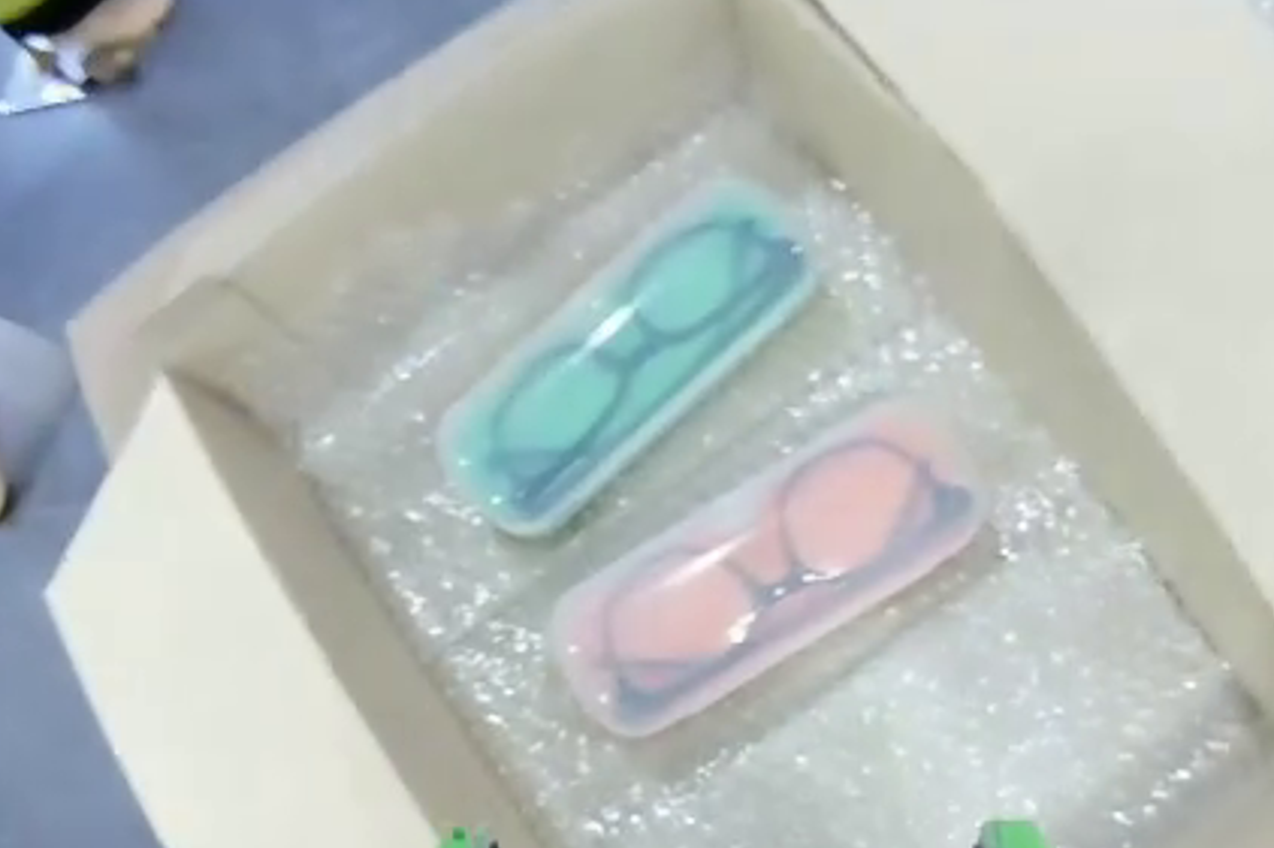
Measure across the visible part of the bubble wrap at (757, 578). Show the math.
Physical span ≈ 24.7 cm
Opposite edges: (496, 765), (1012, 396)
Span in the image = √((1012 − 496)² + (765 − 396)²) = 634 px
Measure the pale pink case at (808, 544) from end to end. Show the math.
Physical span ≈ 17.6 cm
Opposite edges: (571, 687), (965, 451)
Span in the image = √((965 − 571)² + (687 − 451)²) = 459 px
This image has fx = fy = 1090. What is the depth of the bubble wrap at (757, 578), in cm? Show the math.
Depth = focal length × physical span ÷ span in the image = 1090 × 24.7 ÷ 634 = 42.5 cm
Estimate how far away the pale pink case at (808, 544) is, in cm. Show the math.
Depth = focal length × physical span ÷ span in the image = 1090 × 17.6 ÷ 459 = 41.8 cm
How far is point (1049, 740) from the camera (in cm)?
39.1
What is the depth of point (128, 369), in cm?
46.4
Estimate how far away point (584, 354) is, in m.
0.43
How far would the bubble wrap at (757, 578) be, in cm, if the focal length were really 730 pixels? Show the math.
Depth = focal length × physical span ÷ span in the image = 730 × 24.7 ÷ 634 = 28.4 cm
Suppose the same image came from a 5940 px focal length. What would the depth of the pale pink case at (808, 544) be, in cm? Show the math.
Depth = focal length × physical span ÷ span in the image = 5940 × 17.6 ÷ 459 = 227.8 cm
